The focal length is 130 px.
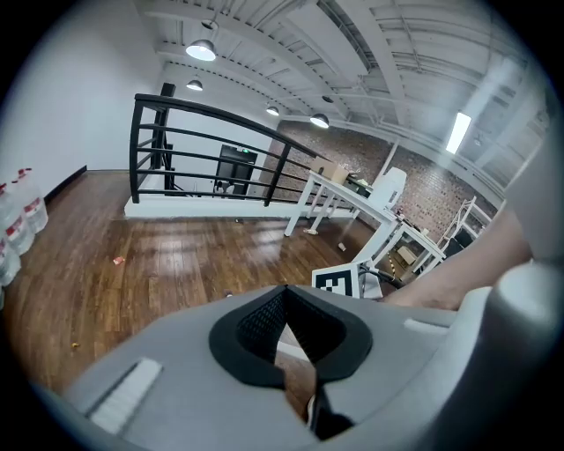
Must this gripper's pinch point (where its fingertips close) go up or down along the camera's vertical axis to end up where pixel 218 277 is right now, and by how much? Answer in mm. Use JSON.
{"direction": "down", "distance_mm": 319}

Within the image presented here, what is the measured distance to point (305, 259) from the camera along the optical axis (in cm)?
130.4

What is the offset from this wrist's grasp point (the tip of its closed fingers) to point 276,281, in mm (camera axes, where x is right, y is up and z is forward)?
(-58, -403, 842)

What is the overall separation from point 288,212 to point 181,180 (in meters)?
5.108

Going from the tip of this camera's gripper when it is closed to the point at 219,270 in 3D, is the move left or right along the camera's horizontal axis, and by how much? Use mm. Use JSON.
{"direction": "left", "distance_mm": 444}

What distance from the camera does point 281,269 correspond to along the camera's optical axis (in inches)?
42.58

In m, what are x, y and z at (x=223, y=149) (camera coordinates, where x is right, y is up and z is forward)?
(-2.799, 3.390, 5.516)

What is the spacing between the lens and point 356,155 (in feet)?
11.539

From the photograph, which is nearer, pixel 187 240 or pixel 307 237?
pixel 187 240

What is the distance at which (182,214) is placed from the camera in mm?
1112

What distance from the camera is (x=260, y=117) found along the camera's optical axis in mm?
5217

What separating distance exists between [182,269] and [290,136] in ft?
21.508

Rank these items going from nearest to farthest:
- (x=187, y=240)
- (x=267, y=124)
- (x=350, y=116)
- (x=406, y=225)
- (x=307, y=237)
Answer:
(x=187, y=240)
(x=406, y=225)
(x=307, y=237)
(x=350, y=116)
(x=267, y=124)

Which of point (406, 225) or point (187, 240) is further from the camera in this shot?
point (406, 225)

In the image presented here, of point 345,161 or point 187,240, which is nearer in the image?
point 187,240

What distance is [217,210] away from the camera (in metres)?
1.324

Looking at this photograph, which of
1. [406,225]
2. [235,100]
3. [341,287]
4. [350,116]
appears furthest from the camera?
[235,100]

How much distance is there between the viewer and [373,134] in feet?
9.889

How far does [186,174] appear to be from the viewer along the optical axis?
0.998 m

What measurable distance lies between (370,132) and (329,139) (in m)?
1.478

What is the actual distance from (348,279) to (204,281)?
879 mm

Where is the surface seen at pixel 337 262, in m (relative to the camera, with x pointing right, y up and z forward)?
(0.648, -0.483, 1.466)

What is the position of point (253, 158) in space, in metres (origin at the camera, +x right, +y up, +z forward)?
(-1.597, 3.368, 6.721)

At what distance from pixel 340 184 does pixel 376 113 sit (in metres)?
3.221

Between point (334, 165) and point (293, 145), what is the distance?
667mm

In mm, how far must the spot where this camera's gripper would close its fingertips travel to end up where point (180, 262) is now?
975

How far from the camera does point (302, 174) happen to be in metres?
5.139
